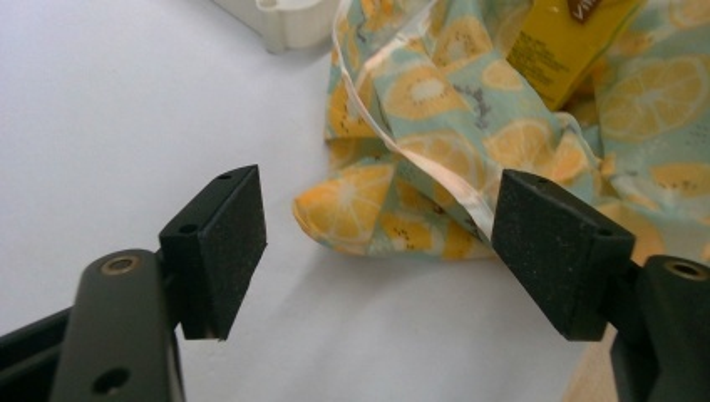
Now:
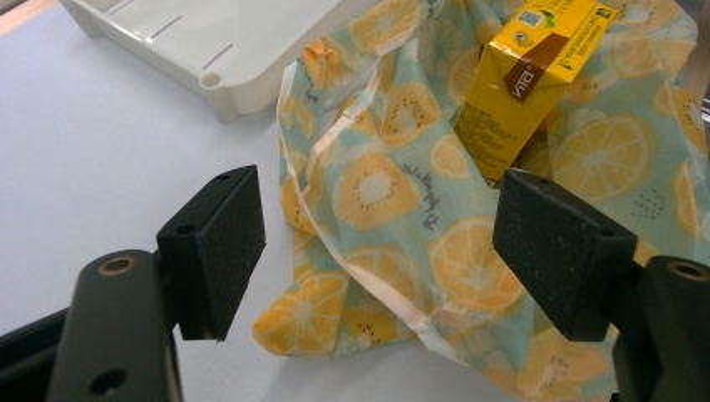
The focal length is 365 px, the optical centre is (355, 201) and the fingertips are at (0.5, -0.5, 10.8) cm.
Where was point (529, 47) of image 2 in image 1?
out of view
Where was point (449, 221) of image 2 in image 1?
[501, 123]
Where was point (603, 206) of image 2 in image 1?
[654, 141]
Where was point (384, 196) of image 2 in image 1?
[437, 95]
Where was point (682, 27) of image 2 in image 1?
out of view
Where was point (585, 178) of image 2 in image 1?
[635, 117]
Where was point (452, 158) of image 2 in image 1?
[506, 75]
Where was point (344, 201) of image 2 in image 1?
[396, 101]
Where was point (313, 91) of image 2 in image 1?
[363, 30]
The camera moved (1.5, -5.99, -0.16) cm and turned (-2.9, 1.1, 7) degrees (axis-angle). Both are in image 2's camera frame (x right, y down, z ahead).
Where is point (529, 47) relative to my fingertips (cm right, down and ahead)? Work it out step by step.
Match in image 1: out of view, so can't triangulate
Estimated depth ~ 16.2 cm
Right of the camera = (x - centre x) * depth / focal length = (529 - 355) * 16.2 / 365 = 7.7 cm
Down from the camera = (y - centre y) * depth / focal length = (47 - 201) * 16.2 / 365 = -6.8 cm
From the fingertips = (right, down, depth) - fingertips = (7.7, -6.8, 16.2) - (0.5, -0.5, 10.8) = (7.2, -6.3, 5.4) cm
If I closed now, would that point be between the fingertips? no
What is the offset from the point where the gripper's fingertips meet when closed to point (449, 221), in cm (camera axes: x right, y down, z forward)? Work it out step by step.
Match in image 1: (501, 123)
Lens distortion: small
With the camera's turn undone = (501, 123) rotated by (2.9, -1.1, -7) degrees = (483, 87)
Disparity in y = 87 - 221 = -134 px
Pixels from centre = 87 - 201 = -114 px
Depth = (focal length * move down - pixels from centre * move ahead) / disparity = (365 * (-5.99) - (-114) * (-0.16)) / (-134) = (-2186.35 - 18.24) / (-134) = -2204.59 / (-134) = 16.5 cm
Right of the camera = (x - centre x) * depth / focal length = (449 - 355) * 16.5 / 365 = 4.2 cm
Down from the camera = (y - centre y) * depth / focal length = (221 - 201) * 16.5 / 365 = 0.9 cm
From the fingertips = (right, down, depth) - fingertips = (4.2, 0.9, 16.5) - (0.5, -0.5, 10.8) = (3.7, 1.4, 5.7) cm
If I closed now, would that point be between the fingertips? no
